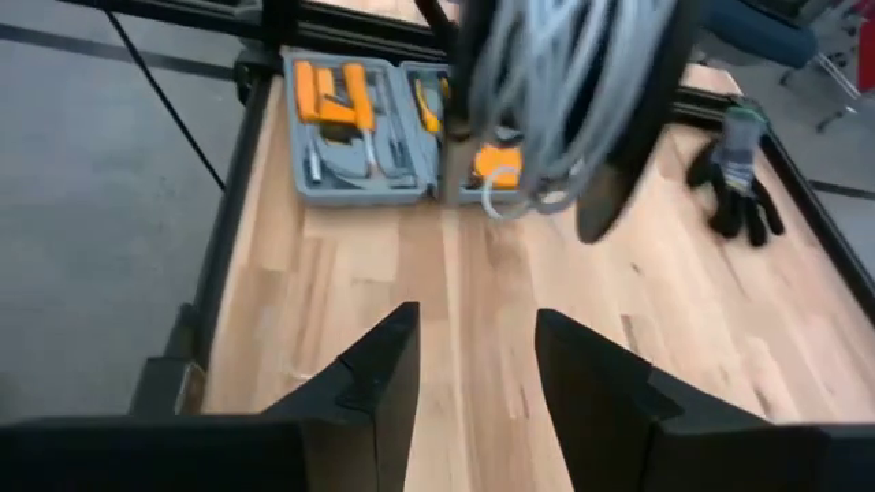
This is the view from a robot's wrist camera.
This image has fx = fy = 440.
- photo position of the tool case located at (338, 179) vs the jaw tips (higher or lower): Higher
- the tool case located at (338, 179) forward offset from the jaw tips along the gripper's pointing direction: 31.1 centimeters
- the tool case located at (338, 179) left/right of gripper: Left
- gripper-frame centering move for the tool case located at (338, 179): Left 10.5 centimeters / down 2.9 centimeters
